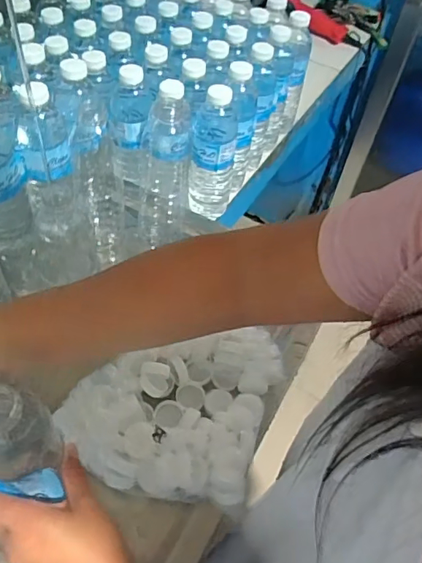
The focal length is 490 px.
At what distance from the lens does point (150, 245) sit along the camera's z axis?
0.654m

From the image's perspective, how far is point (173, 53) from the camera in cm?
70.3

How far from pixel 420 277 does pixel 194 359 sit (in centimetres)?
31.7

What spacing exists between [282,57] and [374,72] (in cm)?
62.5

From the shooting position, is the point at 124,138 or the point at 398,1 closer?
the point at 124,138

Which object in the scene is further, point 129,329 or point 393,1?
point 393,1

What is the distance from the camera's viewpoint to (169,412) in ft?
1.711

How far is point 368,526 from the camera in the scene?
0.812 feet

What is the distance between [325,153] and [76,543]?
1.426 m

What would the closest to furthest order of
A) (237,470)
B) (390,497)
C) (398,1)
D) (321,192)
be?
(390,497) → (237,470) → (398,1) → (321,192)

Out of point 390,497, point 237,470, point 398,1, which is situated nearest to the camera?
point 390,497

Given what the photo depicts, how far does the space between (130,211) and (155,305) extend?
33.6 cm

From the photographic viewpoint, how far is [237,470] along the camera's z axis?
0.457 metres

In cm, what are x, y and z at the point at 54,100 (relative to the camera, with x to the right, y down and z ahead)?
(-19.8, -22.9, 59.6)

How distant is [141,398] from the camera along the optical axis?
0.518m

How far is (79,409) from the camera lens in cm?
49.5

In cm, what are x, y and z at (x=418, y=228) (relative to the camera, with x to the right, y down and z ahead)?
(11.3, -2.9, 27.3)

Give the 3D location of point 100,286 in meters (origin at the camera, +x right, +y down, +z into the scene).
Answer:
(-0.086, 0.003, 0.374)

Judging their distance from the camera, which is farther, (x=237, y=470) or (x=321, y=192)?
(x=321, y=192)

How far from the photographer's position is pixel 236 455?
46.7 cm

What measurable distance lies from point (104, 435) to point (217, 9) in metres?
0.643

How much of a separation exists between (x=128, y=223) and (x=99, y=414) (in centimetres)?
27.8

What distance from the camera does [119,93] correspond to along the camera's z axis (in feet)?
2.110
